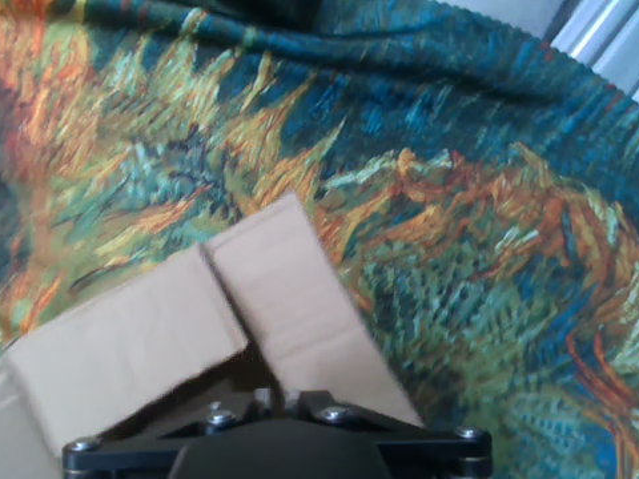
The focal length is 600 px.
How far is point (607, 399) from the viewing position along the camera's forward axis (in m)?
0.46

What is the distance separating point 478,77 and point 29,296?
0.35 m

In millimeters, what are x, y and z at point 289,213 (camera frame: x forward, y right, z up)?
(285, -14, 12)

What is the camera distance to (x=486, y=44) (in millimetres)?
425

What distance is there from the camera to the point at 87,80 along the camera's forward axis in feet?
1.39

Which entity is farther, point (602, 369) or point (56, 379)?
point (602, 369)

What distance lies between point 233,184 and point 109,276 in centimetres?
11.0

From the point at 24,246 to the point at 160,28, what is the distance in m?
0.18

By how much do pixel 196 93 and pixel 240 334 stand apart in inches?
8.60

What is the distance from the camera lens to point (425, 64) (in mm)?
422

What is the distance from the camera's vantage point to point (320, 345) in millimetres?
279

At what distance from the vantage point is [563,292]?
1.517 ft

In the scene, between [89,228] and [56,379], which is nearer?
[56,379]

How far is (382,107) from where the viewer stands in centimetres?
45.0

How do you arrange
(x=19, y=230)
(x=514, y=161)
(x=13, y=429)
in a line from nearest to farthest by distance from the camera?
(x=13, y=429), (x=19, y=230), (x=514, y=161)

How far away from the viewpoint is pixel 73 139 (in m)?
0.42

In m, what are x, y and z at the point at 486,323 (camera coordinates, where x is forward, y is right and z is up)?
(0.454, 0.123, -0.063)

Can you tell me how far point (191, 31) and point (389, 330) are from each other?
0.836 ft

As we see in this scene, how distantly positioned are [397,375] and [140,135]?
0.26m

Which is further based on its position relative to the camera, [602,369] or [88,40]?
[602,369]

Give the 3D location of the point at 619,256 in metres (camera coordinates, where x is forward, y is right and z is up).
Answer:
(0.469, 0.226, -0.012)

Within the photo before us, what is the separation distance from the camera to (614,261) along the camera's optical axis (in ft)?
1.53

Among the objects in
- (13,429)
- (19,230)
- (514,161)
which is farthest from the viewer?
(514,161)
